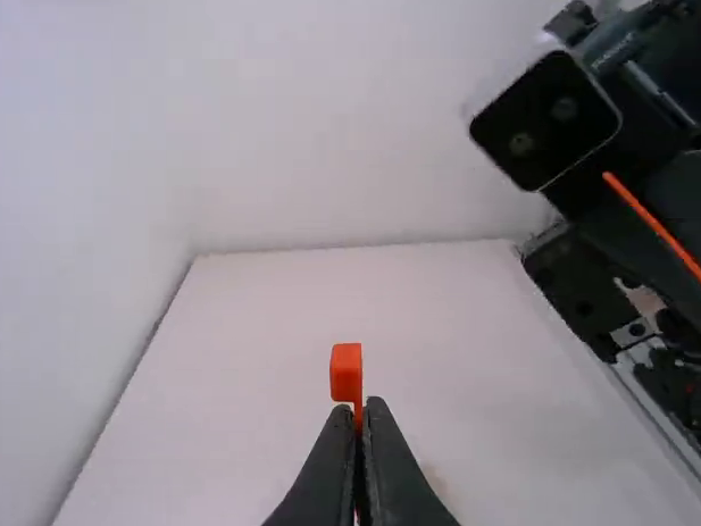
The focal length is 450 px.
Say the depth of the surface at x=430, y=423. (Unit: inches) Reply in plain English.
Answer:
The surface at x=430, y=423 has a depth from the camera of 21.5 in.
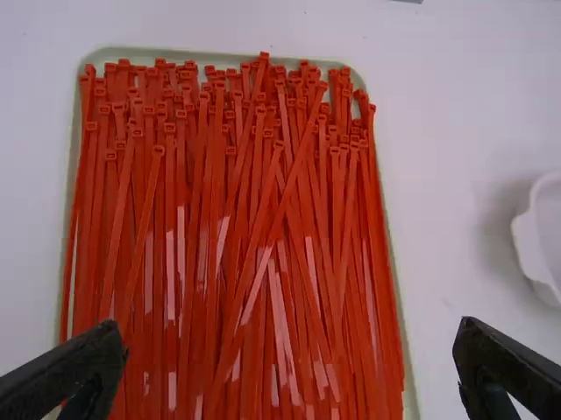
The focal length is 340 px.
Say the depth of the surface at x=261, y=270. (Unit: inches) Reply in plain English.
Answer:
The surface at x=261, y=270 has a depth from the camera of 10.3 in.
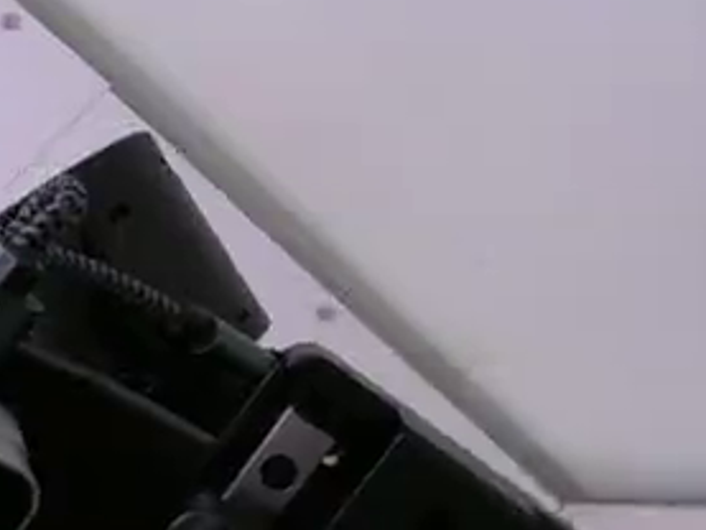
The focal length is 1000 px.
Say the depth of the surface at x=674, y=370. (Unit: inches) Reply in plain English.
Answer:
The surface at x=674, y=370 has a depth from the camera of 30.5 in.
